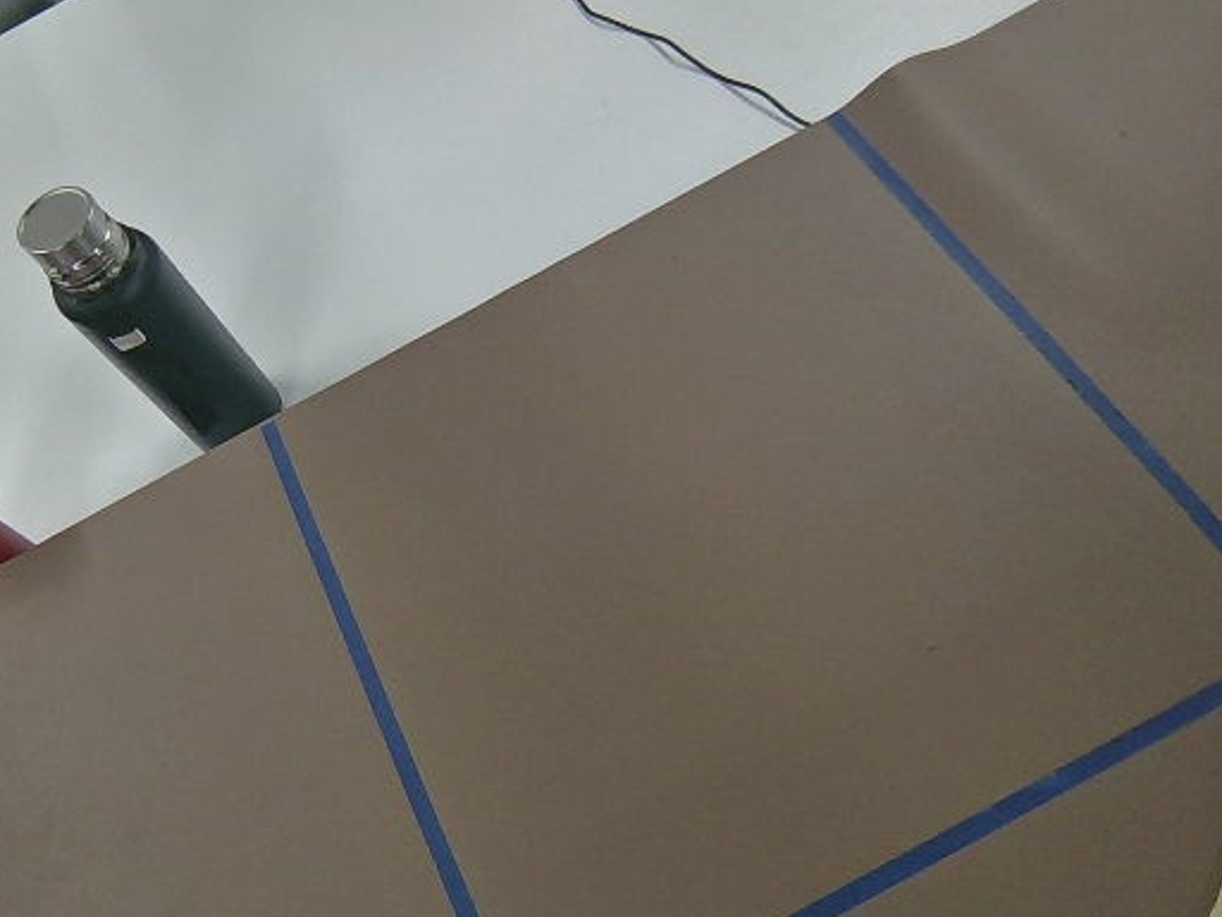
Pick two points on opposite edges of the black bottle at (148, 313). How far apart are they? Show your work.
True size ≈ 6.4 cm
Edge pixels: (107, 355), (182, 281)
Size in the image = √((182 − 107)² + (355 − 281)²) = 105 px
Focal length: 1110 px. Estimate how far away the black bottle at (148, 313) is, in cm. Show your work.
Distance = focal length × true size ÷ size in the image = 1110 × 6.4 ÷ 105 = 67.7 cm
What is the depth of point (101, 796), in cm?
60.3
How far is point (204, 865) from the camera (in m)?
0.573
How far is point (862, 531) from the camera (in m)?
0.568
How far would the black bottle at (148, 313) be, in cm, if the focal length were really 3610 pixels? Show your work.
Distance = focal length × true size ÷ size in the image = 3610 × 6.4 ÷ 105 = 220.0 cm
